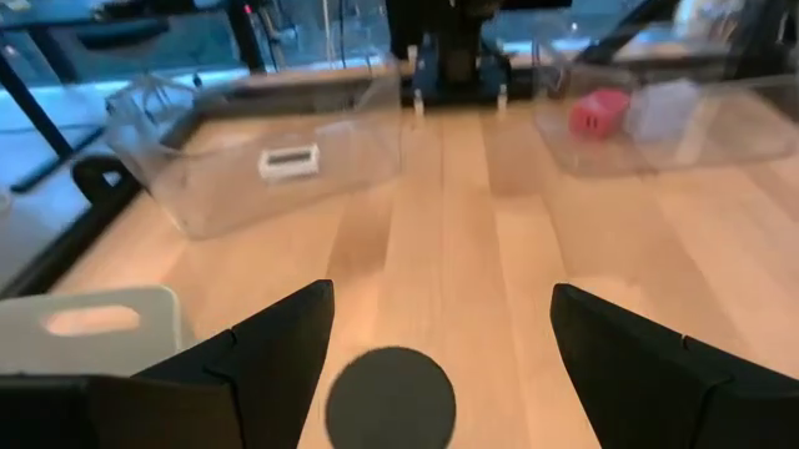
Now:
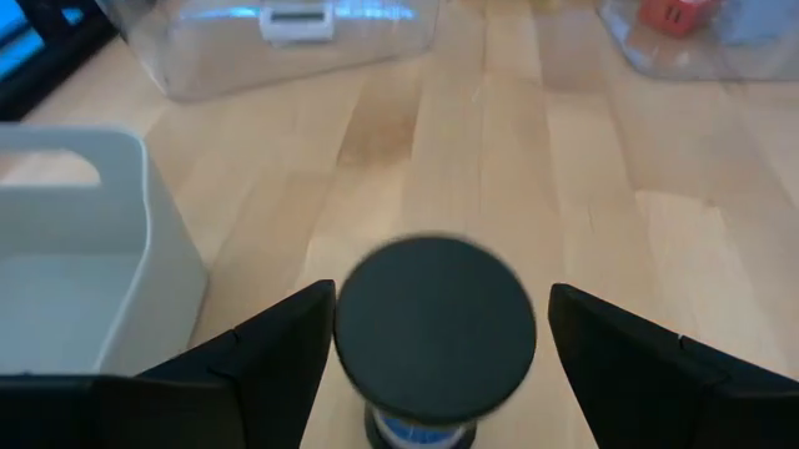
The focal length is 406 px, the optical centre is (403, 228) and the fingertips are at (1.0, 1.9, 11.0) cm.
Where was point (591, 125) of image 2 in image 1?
[532, 223]
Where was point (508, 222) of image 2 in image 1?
[466, 314]
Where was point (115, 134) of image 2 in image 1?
[153, 290]
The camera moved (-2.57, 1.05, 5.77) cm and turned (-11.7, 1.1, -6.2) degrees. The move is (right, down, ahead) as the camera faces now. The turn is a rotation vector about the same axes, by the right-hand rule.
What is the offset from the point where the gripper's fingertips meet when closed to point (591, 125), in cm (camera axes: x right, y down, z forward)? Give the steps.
Match in image 1: (532, 223)
Lens distortion: small
Corrected for the turn = (532, 223) rotated by (11.7, -1.1, 6.2) degrees = (530, 153)
Parallax in x = 530 - 591 = -61 px
Pixels from centre = 530 - 403 = 127 px
Depth = (focal length * move right - pixels from centre * move ahead) / parallax = (406 * (-2.57) - 127 * 5.77) / (-61) = (-1043.42 - 732.79) / (-61) = -1776.21 / (-61) = 29.1 cm
Right of the camera = (x - centre x) * depth / focal length = (591 - 403) * 29.1 / 406 = 13.5 cm
Down from the camera = (y - centre y) * depth / focal length = (125 - 228) * 29.1 / 406 = -7.4 cm
From the fingertips = (right, down, depth) - fingertips = (13.5, -7.4, 29.1) - (1.0, 1.9, 11.0) = (12.5, -9.3, 18.1) cm
Between the fingers? no
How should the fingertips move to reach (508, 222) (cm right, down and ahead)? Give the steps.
Match in image 1: (466, 314)
Lens distortion: small
Corrected for the turn = (466, 314) rotated by (11.7, -1.1, 6.2) degrees = (452, 236)
Parallax in x = 452 - 508 = -56 px
Pixels from centre = 452 - 403 = 49 px
Depth = (focal length * move right - pixels from centre * move ahead) / parallax = (406 * (-2.57) - 49 * 5.77) / (-56) = (-1043.42 - 282.73) / (-56) = -1326.15 / (-56) = 23.7 cm
Right of the camera = (x - centre x) * depth / focal length = (508 - 403) * 23.7 / 406 = 6.1 cm
Down from the camera = (y - centre y) * depth / focal length = (222 - 228) * 23.7 / 406 = -0.4 cm
From the fingertips = (right, down, depth) - fingertips = (6.1, -0.4, 23.7) - (1.0, 1.9, 11.0) = (5.1, -2.3, 12.7) cm
Between the fingers? no
